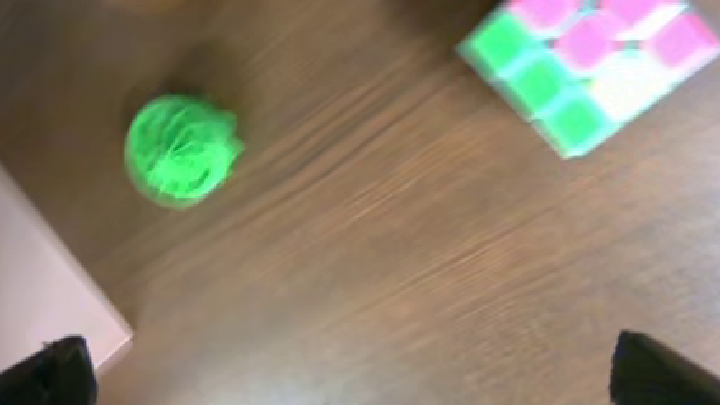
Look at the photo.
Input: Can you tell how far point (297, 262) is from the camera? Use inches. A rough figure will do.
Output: 12 inches
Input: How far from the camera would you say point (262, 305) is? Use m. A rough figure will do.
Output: 0.31 meters
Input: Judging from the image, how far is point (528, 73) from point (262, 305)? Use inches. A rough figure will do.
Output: 8 inches
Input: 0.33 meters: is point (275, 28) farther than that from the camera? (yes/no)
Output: no
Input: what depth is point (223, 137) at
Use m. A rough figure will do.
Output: 0.26 meters
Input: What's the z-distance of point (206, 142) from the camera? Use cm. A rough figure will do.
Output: 26 centimeters
